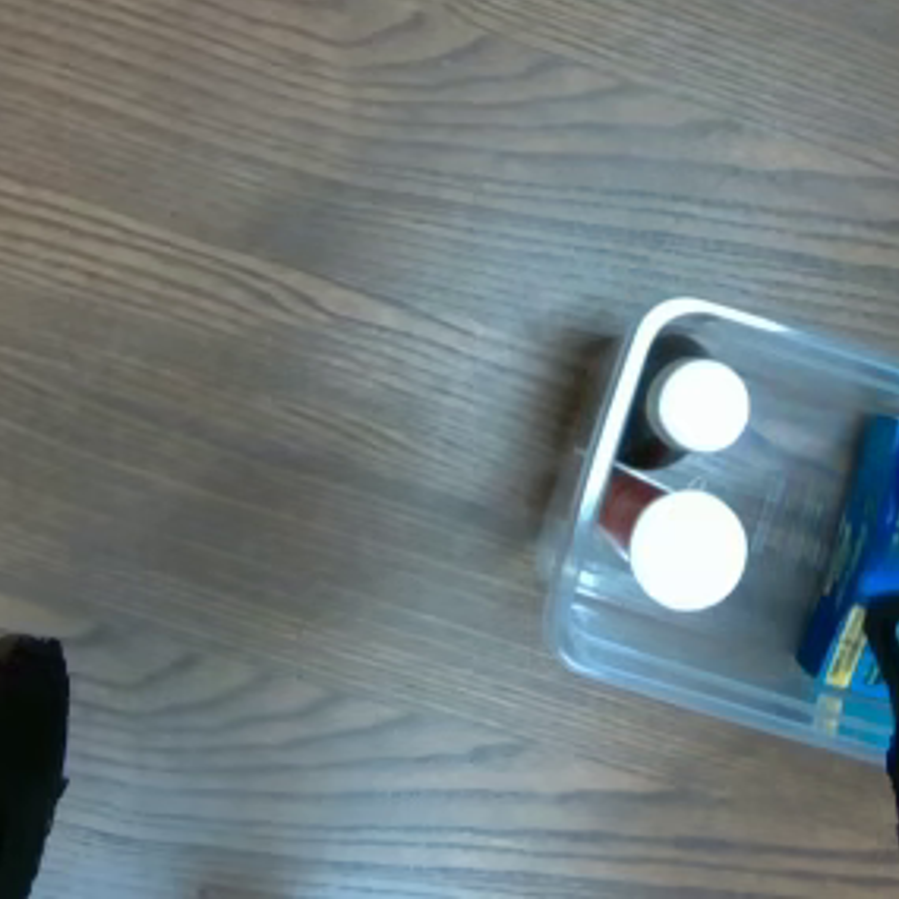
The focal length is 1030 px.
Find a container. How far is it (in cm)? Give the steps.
Location: (708, 660)
Edges: (768, 731), (887, 358)
Span in pixels = √((887 - 768)² + (731 - 358)²) = 392 px
Real span ≈ 17.0 cm
Distance from the camera = focal length · real span / span in pixels = 1030 · 17.0 / 392 = 44.7 cm
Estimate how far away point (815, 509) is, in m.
0.446
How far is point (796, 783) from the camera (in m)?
0.442
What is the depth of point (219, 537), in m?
0.418
